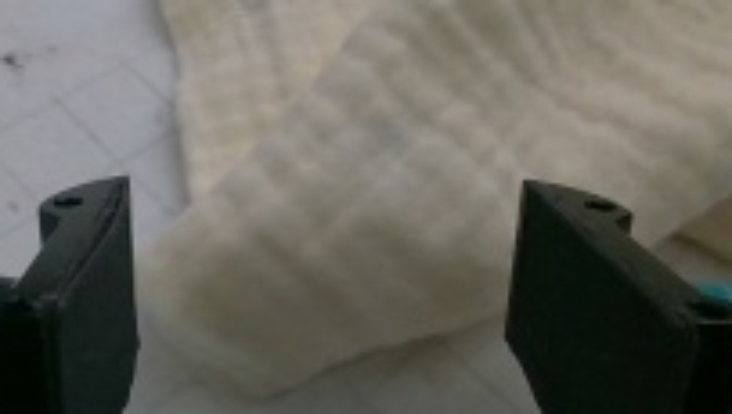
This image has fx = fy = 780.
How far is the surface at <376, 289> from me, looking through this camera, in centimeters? roughly 12.1 centimeters
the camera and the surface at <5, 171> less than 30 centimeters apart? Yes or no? yes
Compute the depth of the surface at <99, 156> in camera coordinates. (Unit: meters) roughly 0.164 meters
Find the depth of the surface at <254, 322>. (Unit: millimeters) roughly 135 millimeters
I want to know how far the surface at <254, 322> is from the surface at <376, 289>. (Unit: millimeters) roughly 26 millimeters
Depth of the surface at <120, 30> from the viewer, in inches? roughly 7.5 inches
